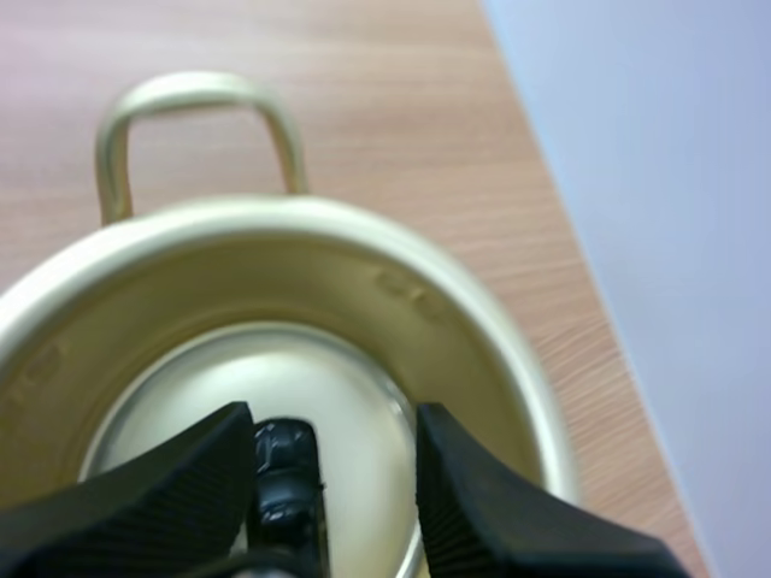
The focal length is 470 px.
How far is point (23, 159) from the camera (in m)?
0.183
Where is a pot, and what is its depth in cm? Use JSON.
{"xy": [298, 304], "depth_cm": 17.6}
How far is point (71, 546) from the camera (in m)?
0.061
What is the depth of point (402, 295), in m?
0.154
